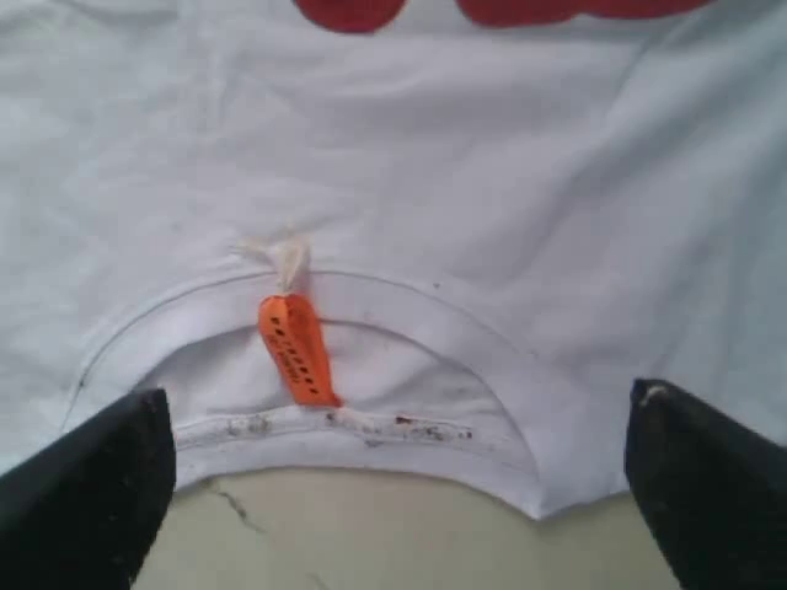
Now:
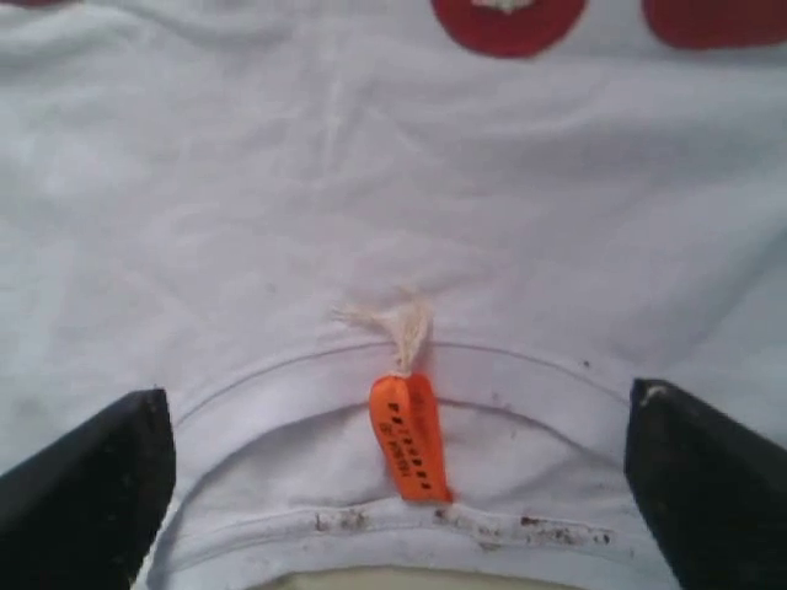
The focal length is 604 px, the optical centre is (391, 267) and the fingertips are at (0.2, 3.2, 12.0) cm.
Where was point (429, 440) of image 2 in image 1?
[314, 353]
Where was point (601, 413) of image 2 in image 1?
[453, 327]
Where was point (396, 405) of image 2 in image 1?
[277, 318]
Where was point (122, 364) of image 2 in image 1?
[56, 295]
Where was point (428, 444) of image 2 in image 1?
[313, 356]
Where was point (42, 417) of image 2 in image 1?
out of view
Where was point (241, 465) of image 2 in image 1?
[161, 379]
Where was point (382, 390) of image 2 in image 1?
[266, 308]
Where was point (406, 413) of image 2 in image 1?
[286, 326]
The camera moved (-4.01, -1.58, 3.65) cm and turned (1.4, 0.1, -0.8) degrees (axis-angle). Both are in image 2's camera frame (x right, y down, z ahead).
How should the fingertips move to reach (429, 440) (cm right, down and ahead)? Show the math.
Same point in image 1: (314, 353)
Lens distortion: small
Corrected for the turn = (314, 353) rotated by (-1.4, -0.1, 0.8) degrees = (311, 367)
Disparity in x = 311 - 429 = -118 px
Pixels from centre = 311 - 391 = -80 px
Depth = (focal length * move right - pixels from centre * move ahead) / disparity = (604 * (-4.01) - (-80) * 3.65) / (-118) = (-2422.04 - (-292)) / (-118) = -2130.04 / (-118) = 18.1 cm
Right of the camera = (x - centre x) * depth / focal length = (429 - 391) * 18.1 / 604 = 1.1 cm
Down from the camera = (y - centre y) * depth / focal length = (440 - 267) * 18.1 / 604 = 5.2 cm
From the fingertips = (right, down, depth) - fingertips = (1.1, 5.2, 18.1) - (0.2, 3.2, 12.0) = (0.9, 2.0, 6.1) cm
Between the fingers? no
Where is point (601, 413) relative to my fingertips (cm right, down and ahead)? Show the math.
Same point in image 1: (453, 327)
Lens distortion: small
Corrected for the turn = (453, 327) rotated by (-1.4, -0.1, 0.8) degrees = (451, 343)
Disparity in x = 451 - 601 = -150 px
Pixels from centre = 451 - 391 = 60 px
Depth = (focal length * move right - pixels from centre * move ahead) / disparity = (604 * (-4.01) - 60 * 3.65) / (-150) = (-2422.04 - 219) / (-150) = -2641.04 / (-150) = 17.6 cm
Right of the camera = (x - centre x) * depth / focal length = (601 - 391) * 17.6 / 604 = 6.1 cm
Down from the camera = (y - centre y) * depth / focal length = (413 - 267) * 17.6 / 604 = 4.3 cm
From the fingertips = (right, down, depth) - fingertips = (6.1, 4.3, 17.6) - (0.2, 3.2, 12.0) = (5.9, 1.1, 5.6) cm
Between the fingers? no
